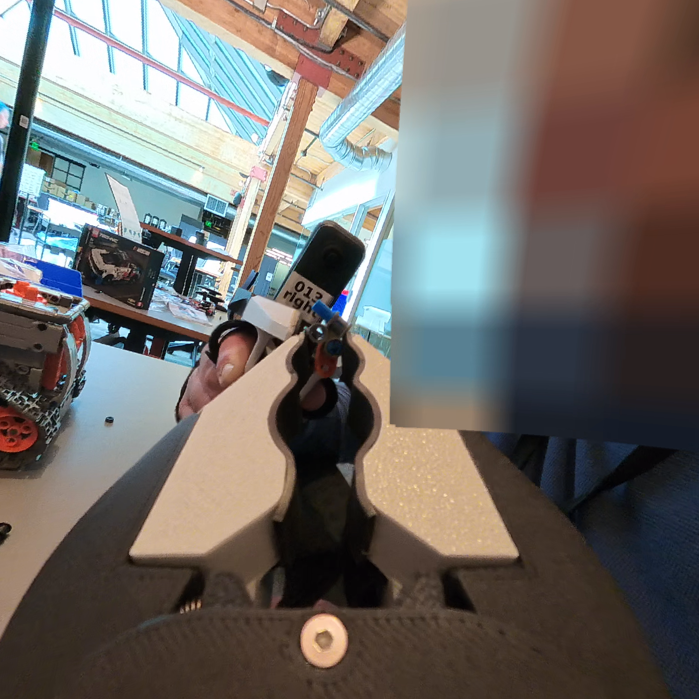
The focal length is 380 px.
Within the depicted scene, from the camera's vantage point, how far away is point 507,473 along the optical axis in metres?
0.078

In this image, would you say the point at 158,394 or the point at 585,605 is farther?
the point at 158,394

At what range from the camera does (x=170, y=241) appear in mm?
2589

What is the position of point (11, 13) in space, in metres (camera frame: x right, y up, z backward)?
(-4.247, 4.157, -4.852)

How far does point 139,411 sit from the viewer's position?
42.3cm

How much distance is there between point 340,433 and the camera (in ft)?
1.368

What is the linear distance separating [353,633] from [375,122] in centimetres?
479.0

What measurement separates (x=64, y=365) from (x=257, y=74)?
215.35 inches

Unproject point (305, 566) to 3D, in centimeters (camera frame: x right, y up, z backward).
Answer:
(-3.1, -15.6, -25.4)

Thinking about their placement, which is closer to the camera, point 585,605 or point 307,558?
point 585,605

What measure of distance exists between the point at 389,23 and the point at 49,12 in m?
3.181

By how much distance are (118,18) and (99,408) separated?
658.6 centimetres

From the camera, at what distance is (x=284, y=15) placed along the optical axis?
3.627 m

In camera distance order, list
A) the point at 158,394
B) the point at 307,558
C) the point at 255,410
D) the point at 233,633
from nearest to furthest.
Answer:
the point at 233,633 → the point at 255,410 → the point at 307,558 → the point at 158,394

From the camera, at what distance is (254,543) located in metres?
0.064

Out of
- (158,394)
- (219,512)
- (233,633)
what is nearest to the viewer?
(233,633)

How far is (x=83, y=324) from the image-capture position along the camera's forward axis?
0.325m

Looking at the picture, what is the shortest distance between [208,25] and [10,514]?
15.212ft

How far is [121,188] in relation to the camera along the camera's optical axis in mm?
1991

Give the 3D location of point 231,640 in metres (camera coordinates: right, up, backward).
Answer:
(-0.015, -0.038, -0.045)

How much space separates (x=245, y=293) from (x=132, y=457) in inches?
8.60

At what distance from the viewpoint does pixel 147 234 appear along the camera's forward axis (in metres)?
2.669
